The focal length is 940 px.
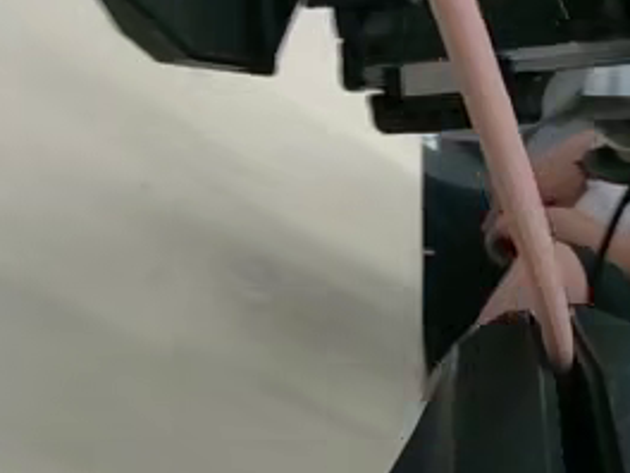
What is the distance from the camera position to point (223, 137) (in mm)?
407

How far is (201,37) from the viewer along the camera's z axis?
20.7cm

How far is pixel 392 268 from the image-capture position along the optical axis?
1.282ft

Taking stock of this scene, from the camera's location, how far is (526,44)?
0.673 ft

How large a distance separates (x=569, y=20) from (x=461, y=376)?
0.14 meters

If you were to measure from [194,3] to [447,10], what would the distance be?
0.14 meters

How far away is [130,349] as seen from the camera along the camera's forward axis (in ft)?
0.90

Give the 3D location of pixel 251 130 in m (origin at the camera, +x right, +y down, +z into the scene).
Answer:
(-0.027, -0.047, 0.427)

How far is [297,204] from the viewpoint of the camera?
394mm

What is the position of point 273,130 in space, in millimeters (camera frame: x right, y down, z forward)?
(-18, -48, 438)

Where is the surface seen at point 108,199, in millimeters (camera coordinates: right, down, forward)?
(-67, -12, 330)

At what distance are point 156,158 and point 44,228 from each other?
7.5 centimetres

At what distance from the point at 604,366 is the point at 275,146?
35.8 cm

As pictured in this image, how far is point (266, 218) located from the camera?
14.66 inches

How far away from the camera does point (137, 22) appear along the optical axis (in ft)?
0.66

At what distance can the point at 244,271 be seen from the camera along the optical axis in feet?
1.10
